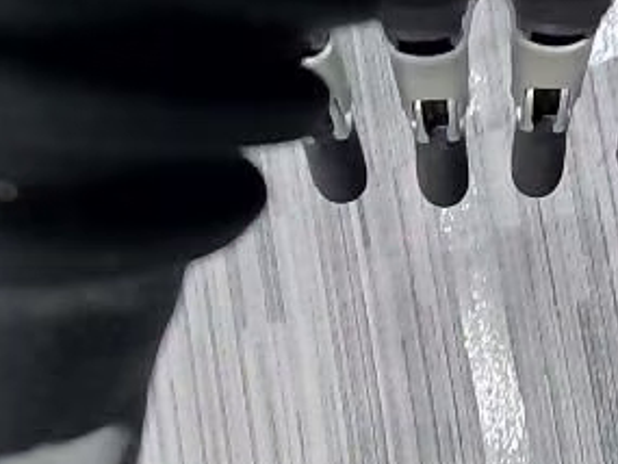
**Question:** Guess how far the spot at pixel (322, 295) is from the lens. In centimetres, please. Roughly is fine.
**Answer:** 80 centimeters

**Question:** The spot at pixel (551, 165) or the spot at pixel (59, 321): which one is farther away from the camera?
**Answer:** the spot at pixel (551, 165)

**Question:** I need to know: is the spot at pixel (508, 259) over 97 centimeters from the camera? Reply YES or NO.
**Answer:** NO

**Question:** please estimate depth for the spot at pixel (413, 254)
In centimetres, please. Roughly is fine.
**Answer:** 71 centimeters

